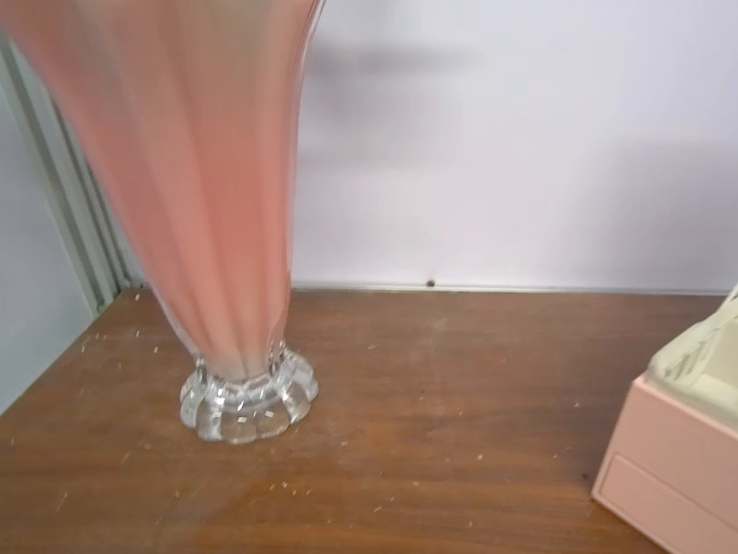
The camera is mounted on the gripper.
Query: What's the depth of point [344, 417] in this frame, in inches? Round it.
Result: 12
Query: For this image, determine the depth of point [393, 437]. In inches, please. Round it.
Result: 11
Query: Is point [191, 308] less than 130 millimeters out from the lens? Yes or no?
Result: no
